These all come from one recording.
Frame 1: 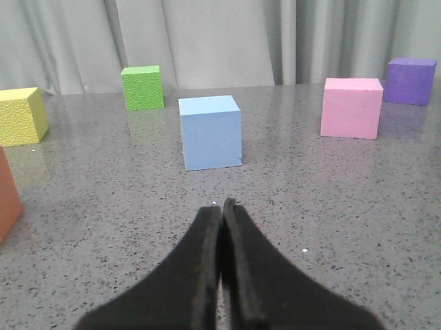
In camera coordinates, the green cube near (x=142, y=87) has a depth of 542mm.
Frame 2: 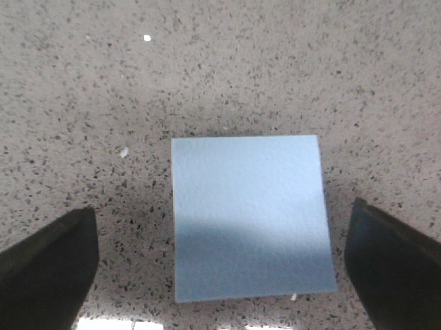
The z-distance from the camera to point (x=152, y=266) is 183mm.
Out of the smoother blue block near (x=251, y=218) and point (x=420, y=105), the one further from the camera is point (x=420, y=105).
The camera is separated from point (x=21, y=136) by 192mm.
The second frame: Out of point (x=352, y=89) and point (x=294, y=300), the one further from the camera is point (x=352, y=89).
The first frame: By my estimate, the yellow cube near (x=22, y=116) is 422mm from the camera.
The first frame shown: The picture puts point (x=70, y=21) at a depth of 619mm.
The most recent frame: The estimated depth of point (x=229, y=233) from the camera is 129mm.
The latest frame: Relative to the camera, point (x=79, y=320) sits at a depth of 175mm.
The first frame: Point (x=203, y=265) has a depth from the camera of 77mm.
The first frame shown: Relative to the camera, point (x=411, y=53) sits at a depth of 683mm.
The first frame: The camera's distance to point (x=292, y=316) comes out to 58mm.
